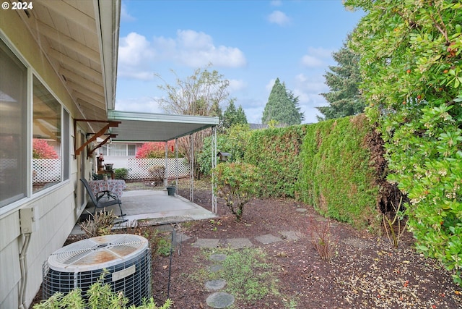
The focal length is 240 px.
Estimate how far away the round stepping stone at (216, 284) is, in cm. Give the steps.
Opposite edges: (204, 285), (226, 284)
True span ≈ 25.2 cm
Span in pixels = √((226 - 204)² + (285 - 284)²) = 22 px
Distance = focal length · true span / span in pixels = 240 · 25.2 / 22 = 274.9 cm
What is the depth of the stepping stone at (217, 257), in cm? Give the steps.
Opposite edges: (209, 257), (226, 257)
True span ≈ 24.3 cm
Span in pixels = 226 - 209 = 17 px
Distance = focal length · true span / span in pixels = 240 · 24.3 / 17 = 343.1 cm
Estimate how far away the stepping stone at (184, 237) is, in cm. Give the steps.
Opposite edges: (175, 237), (191, 237)
True span ≈ 28.3 cm
Span in pixels = 191 - 175 = 16 px
Distance = focal length · true span / span in pixels = 240 · 28.3 / 16 = 424.5 cm
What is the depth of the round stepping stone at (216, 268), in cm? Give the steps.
Opposite edges: (208, 268), (222, 268)
True span ≈ 18.8 cm
Span in pixels = 222 - 208 = 14 px
Distance = focal length · true span / span in pixels = 240 · 18.8 / 14 = 322.3 cm
